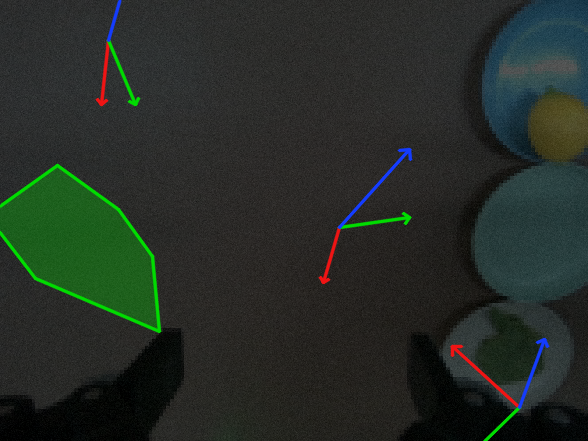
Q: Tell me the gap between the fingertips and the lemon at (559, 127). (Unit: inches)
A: 16.3 inches, roughly.
